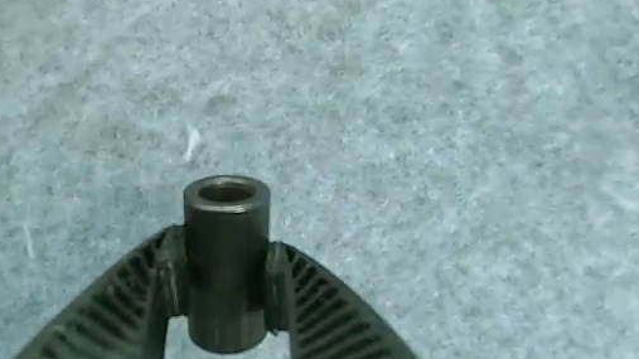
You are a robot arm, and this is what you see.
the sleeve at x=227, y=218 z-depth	11.4 centimeters
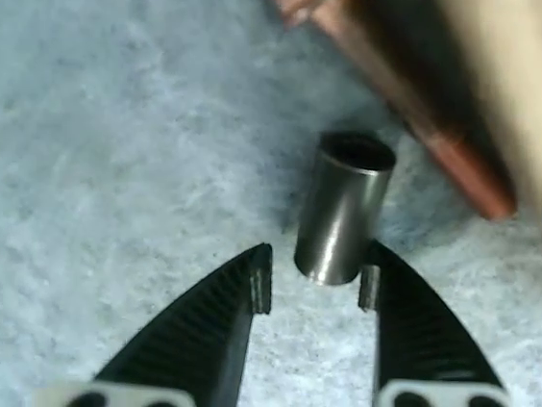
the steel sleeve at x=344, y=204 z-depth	9.3 centimeters
